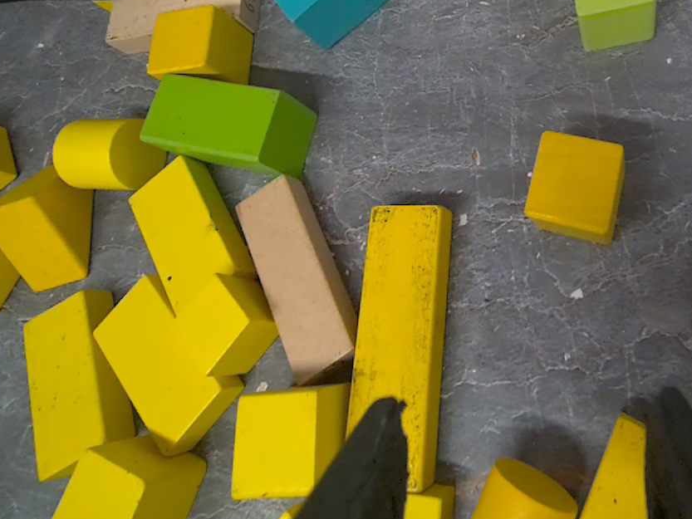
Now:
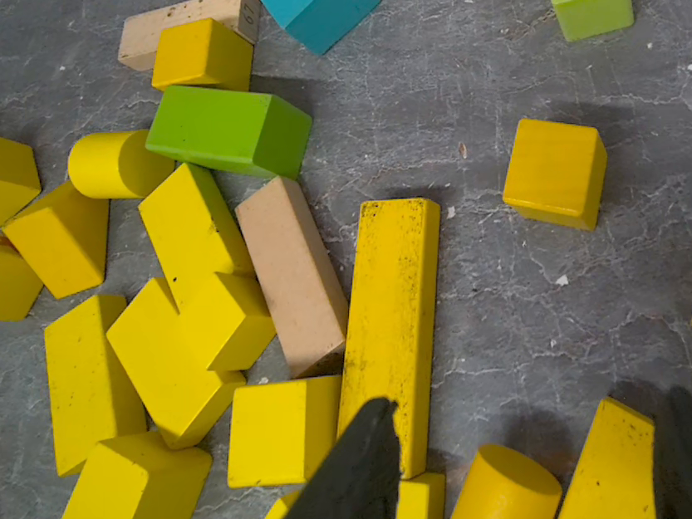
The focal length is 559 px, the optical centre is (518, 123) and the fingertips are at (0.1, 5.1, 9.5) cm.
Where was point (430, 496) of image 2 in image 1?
[442, 510]
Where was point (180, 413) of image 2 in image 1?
[175, 419]
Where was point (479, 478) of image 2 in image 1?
[496, 495]
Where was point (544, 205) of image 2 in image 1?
[567, 220]
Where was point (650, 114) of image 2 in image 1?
[668, 130]
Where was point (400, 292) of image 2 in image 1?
[413, 301]
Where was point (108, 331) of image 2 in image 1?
[95, 330]
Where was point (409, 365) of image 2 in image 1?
[422, 377]
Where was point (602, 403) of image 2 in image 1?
[618, 419]
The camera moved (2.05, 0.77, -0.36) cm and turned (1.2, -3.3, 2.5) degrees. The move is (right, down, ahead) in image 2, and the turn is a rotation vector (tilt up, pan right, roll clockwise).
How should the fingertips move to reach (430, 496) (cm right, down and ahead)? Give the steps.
In image 1: (442, 510)
Lens distortion: small
With the camera's turn undone = (442, 510) rotated by (-1.2, 3.3, -2.5) degrees = (491, 528)
Disparity in x = 491 − 430 = 61 px
Pixels from centre = 491 − 518 = -27 px
Depth = (focal length × move right − pixels from centre × move ahead) / disparity = (559 × 2.05 − (-27) × (-0.36)) / 61 = (1145.95 − 9.72) / 61 = 1136.23 / 61 = 18.6 cm
Right of the camera ≈ -2.9 cm
Down from the camera ≈ 11.6 cm
From the fingertips = (right, down, depth) − fingertips = (-2.9, 11.6, 18.6) − (0.1, 5.1, 9.5) = (-3.0, 6.5, 9.1) cm
Between the fingers? no
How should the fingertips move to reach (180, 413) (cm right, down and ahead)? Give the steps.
In image 1: (175, 419)
Lens distortion: small
With the camera's turn undone = (175, 419) rotated by (-1.2, 3.3, -2.5) degrees = (227, 438)
Disparity in x = 227 − 180 = 47 px
Pixels from centre = 227 − 518 = -291 px
Depth = (focal length × move right − pixels from centre × move ahead) / disparity = (559 × 2.05 − (-291) × (-0.36)) / 47 = (1145.95 − 104.76) / 47 = 1041.19 / 47 = 22.2 cm
Right of the camera ≈ -13.5 cm
Down from the camera ≈ 10.7 cm
From the fingertips = (right, down, depth) − fingertips = (-13.5, 10.7, 22.2) − (0.1, 5.1, 9.5) = (-13.6, 5.6, 12.7) cm
Between the fingers? no
